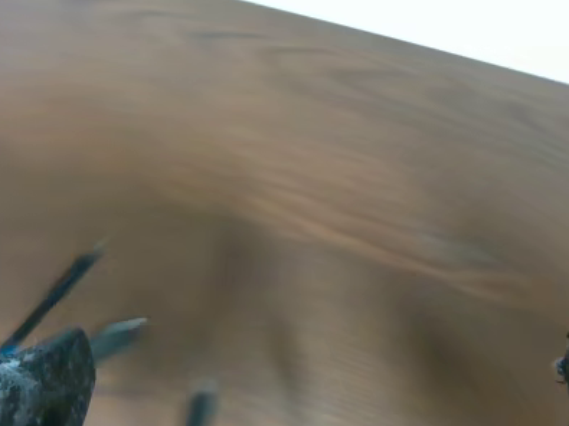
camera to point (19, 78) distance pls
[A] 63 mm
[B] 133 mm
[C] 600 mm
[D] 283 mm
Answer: C
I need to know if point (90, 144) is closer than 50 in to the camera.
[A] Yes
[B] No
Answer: A
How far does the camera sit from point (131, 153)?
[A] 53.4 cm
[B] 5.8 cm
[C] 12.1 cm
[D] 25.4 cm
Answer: A
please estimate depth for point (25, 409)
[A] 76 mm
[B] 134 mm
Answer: A
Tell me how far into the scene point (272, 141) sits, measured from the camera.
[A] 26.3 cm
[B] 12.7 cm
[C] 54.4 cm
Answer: C
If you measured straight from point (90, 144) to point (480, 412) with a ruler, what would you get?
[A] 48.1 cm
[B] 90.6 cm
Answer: A
